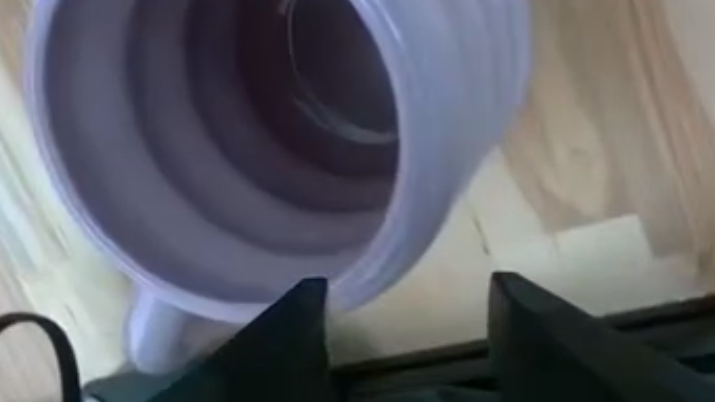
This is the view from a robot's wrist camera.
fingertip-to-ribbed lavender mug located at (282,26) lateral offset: 2.9 cm left
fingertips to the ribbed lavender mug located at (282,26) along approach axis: 11.2 cm
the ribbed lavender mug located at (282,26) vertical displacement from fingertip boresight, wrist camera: 3.1 cm up
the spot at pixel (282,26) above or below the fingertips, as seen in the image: above
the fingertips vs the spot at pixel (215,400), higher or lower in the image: higher
